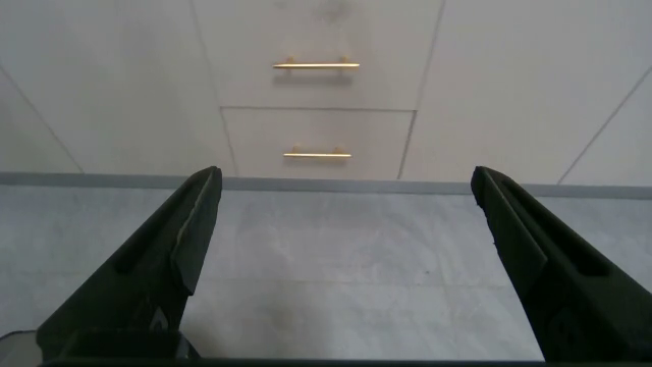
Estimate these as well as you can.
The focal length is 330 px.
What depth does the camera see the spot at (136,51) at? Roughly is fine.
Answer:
~60 cm
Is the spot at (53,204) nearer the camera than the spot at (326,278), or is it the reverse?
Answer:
The spot at (326,278)
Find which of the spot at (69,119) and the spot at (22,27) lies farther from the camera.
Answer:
The spot at (69,119)
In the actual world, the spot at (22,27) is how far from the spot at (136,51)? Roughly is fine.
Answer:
~18 cm
